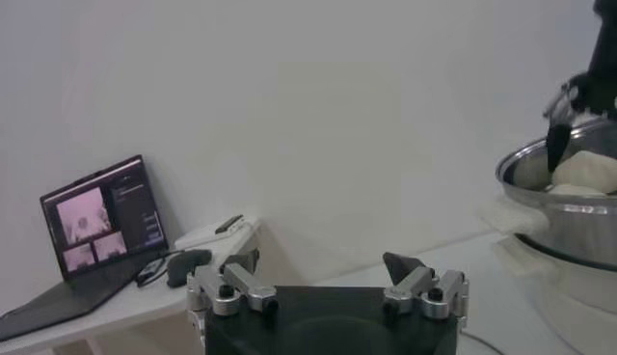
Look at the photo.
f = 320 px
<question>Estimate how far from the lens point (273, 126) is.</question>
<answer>73.5 cm.</answer>
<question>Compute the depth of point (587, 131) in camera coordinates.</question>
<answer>45.0 cm.</answer>
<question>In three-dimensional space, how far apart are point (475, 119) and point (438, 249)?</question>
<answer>29.4 cm.</answer>
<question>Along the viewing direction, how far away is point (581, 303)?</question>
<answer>33.7 cm.</answer>
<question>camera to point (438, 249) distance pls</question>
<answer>71.4 cm.</answer>
